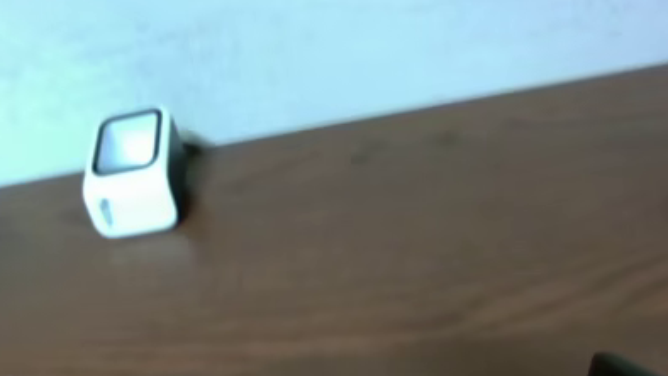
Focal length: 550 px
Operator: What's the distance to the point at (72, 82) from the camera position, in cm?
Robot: 61.4
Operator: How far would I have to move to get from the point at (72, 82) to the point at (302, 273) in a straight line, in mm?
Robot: 371
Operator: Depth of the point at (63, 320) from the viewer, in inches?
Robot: 17.9
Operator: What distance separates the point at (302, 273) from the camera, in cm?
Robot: 45.6
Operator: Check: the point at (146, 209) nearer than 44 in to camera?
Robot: Yes
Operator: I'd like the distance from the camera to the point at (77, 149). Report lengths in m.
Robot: 0.663
